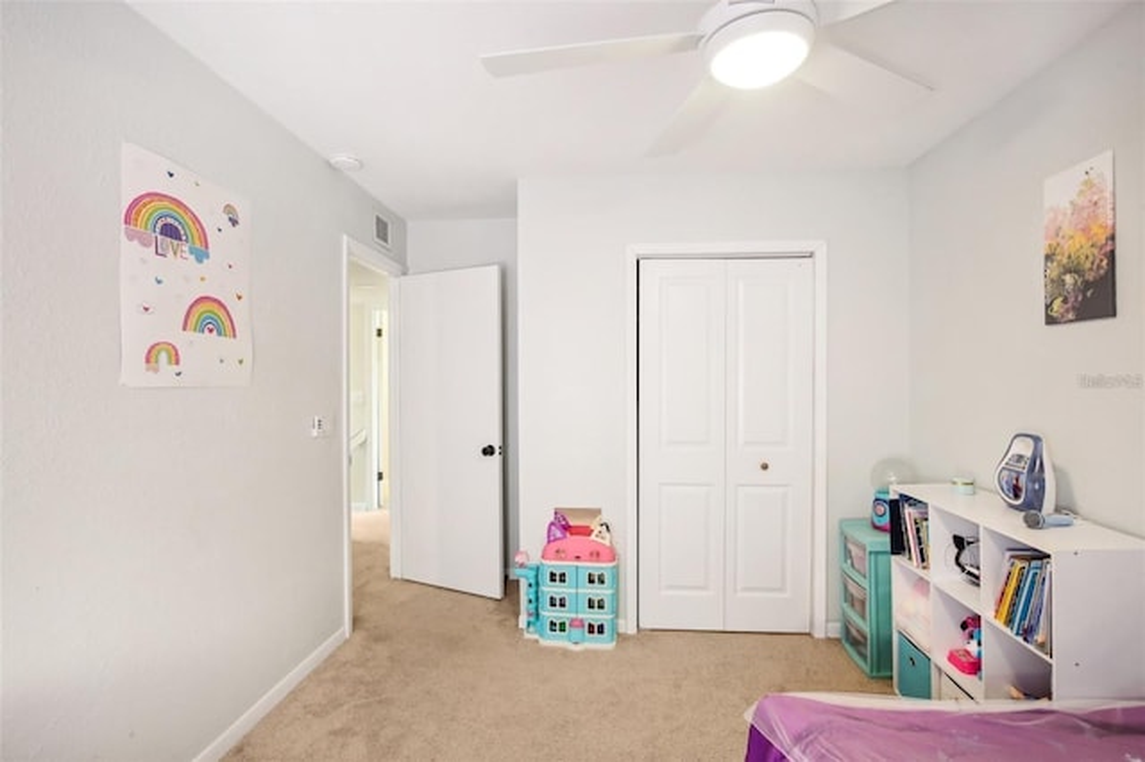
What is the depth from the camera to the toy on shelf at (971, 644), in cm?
181.6
